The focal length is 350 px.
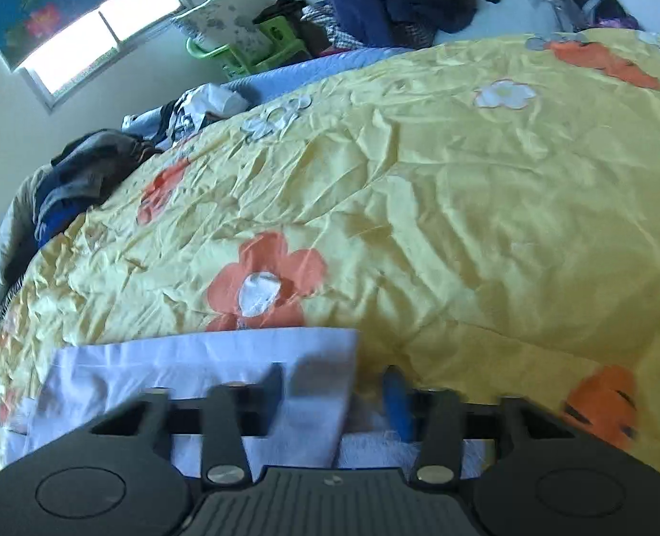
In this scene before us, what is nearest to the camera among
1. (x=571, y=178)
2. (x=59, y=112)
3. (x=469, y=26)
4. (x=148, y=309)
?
(x=571, y=178)

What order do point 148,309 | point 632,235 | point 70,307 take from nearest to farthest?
point 632,235
point 148,309
point 70,307

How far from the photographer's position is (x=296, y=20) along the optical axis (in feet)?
6.190

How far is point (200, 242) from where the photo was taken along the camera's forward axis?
0.308 metres

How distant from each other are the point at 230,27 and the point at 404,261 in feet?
6.830

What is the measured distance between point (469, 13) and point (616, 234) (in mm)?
1298

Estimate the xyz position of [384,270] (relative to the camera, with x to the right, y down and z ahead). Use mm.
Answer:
(31, 1, 201)

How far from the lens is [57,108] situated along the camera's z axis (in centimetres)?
141.3

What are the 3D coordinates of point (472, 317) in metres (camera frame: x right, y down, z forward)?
(0.069, 0.023, 0.161)

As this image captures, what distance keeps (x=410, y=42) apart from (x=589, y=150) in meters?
1.137

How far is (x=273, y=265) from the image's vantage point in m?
0.241

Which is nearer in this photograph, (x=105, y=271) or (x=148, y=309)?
(x=148, y=309)

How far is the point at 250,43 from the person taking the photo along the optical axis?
1.703m

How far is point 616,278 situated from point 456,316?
0.292 feet

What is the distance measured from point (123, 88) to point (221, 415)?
7.430ft

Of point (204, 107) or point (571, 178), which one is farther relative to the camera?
point (204, 107)

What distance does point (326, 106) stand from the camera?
399 mm

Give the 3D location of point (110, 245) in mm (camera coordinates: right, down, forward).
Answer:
(-286, -33, 402)

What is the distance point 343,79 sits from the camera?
1.466 feet

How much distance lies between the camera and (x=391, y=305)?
184mm

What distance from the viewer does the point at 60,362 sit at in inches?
10.41

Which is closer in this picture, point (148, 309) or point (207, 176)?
point (148, 309)

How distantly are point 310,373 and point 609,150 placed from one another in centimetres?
25.2
